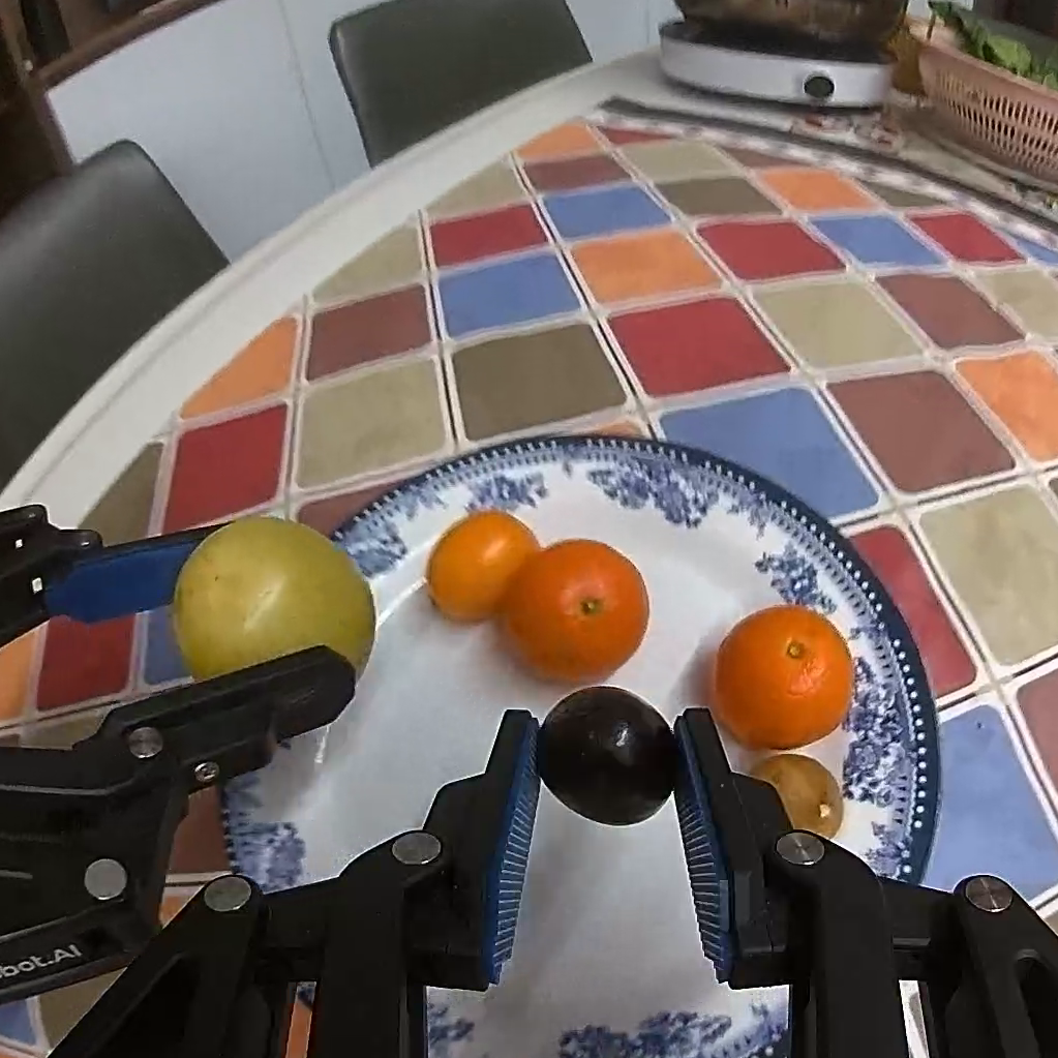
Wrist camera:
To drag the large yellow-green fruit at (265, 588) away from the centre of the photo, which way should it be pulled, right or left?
left

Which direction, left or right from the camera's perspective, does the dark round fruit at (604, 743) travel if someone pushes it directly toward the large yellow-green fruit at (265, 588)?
left

